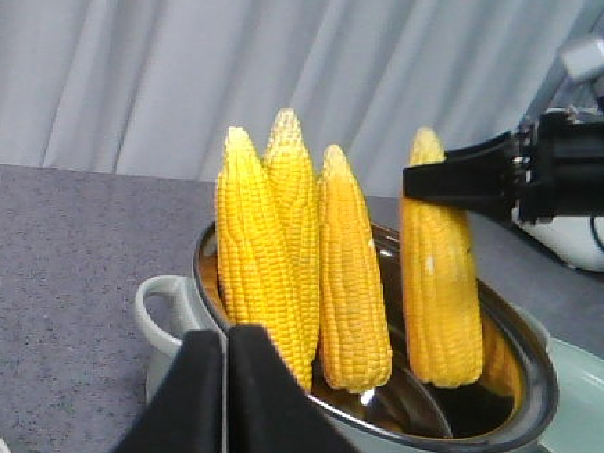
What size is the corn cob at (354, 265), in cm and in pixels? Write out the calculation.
Physical size ≈ 15.3 cm
Edge pixels: (354, 178), (356, 392)
Size in pixels = √((356 − 354)² + (392 − 178)²) = 214 px
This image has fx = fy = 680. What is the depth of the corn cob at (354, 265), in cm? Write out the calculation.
Distance from the camera = focal length × physical size / size in pixels = 680 × 15.3 / 214 = 48.6 cm
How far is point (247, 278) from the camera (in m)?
0.424
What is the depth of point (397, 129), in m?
0.942
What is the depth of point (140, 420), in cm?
8.6
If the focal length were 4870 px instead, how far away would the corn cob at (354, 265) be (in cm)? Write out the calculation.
Distance from the camera = focal length × physical size / size in pixels = 4870 × 15.3 / 214 = 348.2 cm
